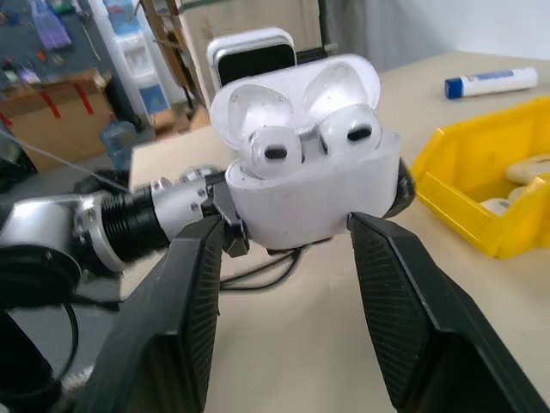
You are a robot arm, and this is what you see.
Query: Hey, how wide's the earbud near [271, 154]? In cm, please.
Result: 1.9cm.
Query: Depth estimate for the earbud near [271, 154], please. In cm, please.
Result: 9.8cm.
